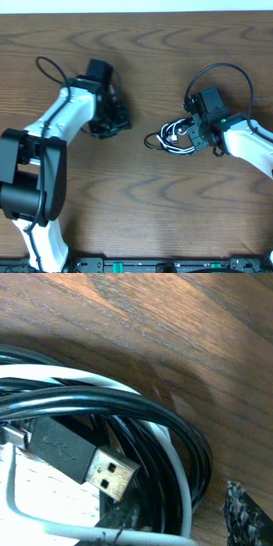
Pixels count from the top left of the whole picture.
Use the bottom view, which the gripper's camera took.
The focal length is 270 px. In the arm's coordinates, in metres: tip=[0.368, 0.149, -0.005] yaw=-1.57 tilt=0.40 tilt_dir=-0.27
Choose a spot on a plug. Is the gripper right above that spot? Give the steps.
Plug: at (101, 470)
Spot straight below the gripper: (175, 517)
Error right in the picture ≈ -0.025 m
Error up in the picture ≈ 0.019 m
Picture right, in the arm's axes = (cos(yaw), sin(yaw)) = (cos(-1.57), sin(-1.57)) = (0.001, -1.000)
Picture up, in the arm's axes = (-sin(yaw), cos(yaw)) = (1.000, 0.001)
Move = error right × picture right + error up × picture up = -0.025 × (0.001, -1.000) + 0.019 × (1.000, 0.001) = (0.019, 0.025) m
Target = tip + move = (0.368, 0.149) + (0.019, 0.025) = (0.387, 0.174) m
Length of the move = √(0.019² + 0.025²) = 0.031 m
Lined up (within 0.02 m)? 0.031 ≥ 0.02, so no
